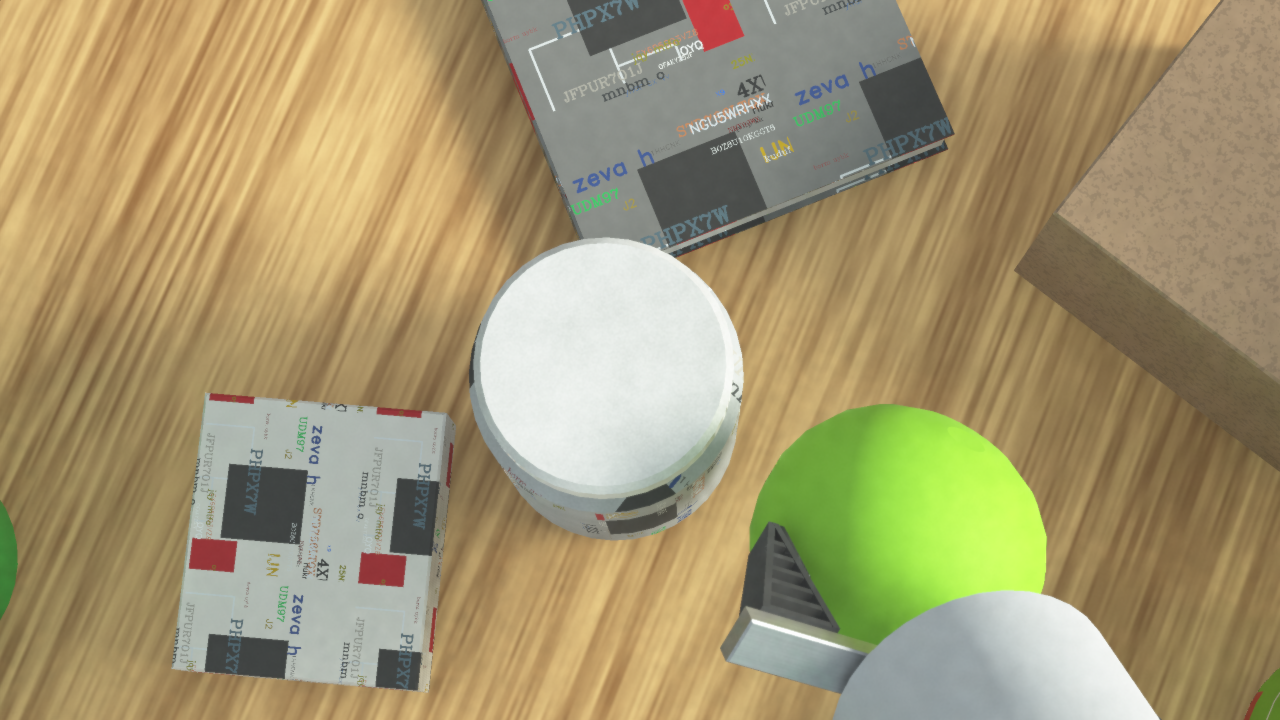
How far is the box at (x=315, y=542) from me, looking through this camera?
Roughly 0.660m
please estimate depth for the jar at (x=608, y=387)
Roughly 0.584m
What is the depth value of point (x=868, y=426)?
Roughly 0.553m
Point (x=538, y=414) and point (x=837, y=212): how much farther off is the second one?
Roughly 0.120m
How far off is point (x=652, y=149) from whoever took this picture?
Roughly 0.689m
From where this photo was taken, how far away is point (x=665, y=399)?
Roughly 0.583m
